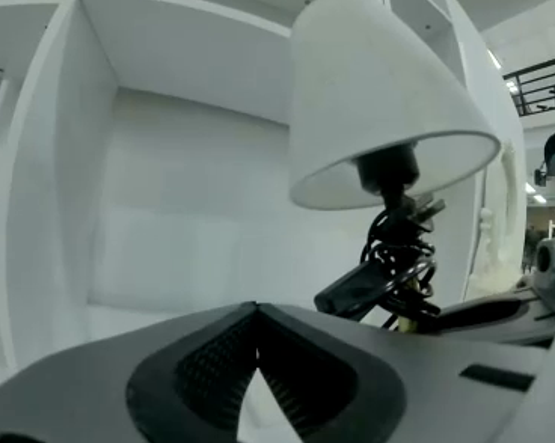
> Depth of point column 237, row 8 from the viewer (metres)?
roughly 0.401m
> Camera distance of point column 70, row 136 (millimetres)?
roughly 208mm
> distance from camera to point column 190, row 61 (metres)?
roughly 0.262m
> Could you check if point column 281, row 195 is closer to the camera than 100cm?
yep
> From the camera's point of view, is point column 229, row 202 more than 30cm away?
yep
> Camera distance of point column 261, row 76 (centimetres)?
roughly 29.6cm
